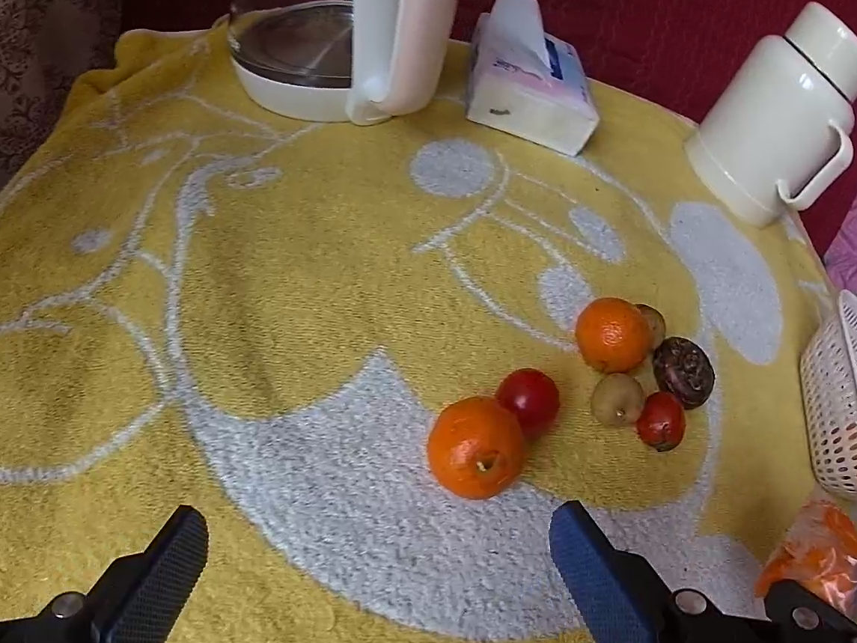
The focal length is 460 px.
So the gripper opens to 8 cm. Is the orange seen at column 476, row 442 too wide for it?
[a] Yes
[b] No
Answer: b
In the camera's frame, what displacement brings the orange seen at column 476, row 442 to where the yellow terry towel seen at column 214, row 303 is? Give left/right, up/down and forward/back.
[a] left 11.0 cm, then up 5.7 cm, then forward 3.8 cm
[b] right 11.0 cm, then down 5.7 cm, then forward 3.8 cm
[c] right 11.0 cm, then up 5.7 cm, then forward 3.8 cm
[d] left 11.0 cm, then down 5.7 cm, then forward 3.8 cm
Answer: a
